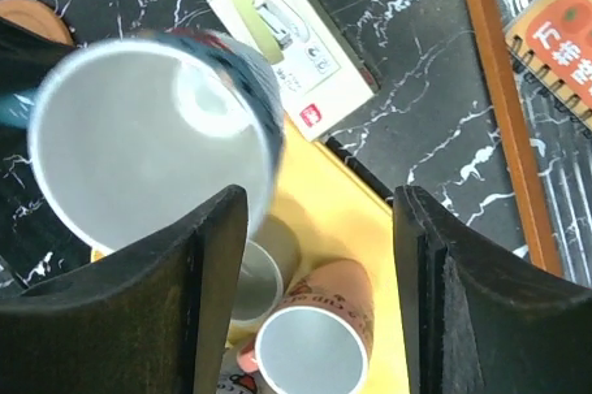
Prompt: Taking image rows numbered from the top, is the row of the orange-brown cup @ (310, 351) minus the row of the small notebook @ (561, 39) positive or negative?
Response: Positive.

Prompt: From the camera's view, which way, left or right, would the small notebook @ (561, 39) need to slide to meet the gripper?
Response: Left.

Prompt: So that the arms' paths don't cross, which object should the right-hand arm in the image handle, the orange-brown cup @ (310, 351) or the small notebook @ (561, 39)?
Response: The small notebook.

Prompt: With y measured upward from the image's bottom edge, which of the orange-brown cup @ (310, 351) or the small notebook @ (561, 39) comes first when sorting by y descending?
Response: The small notebook.

